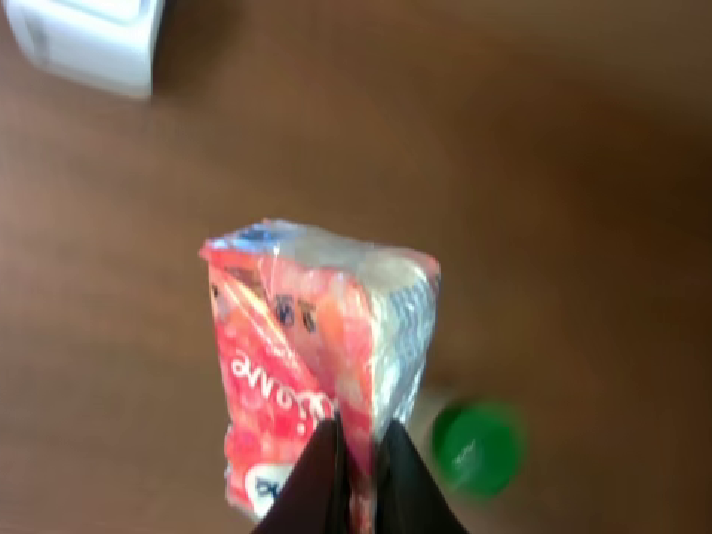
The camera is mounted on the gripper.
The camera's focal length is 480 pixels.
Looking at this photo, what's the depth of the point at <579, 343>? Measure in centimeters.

47.0cm.

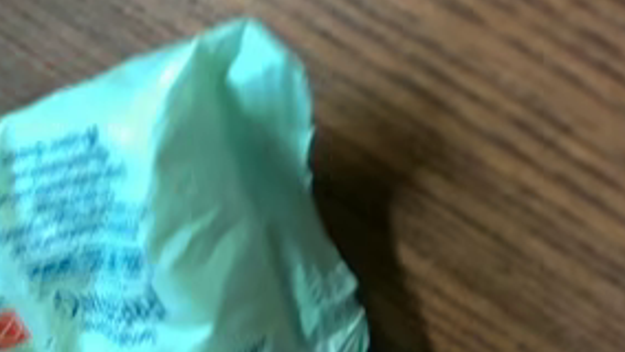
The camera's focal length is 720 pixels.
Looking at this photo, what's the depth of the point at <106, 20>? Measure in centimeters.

10.9cm.

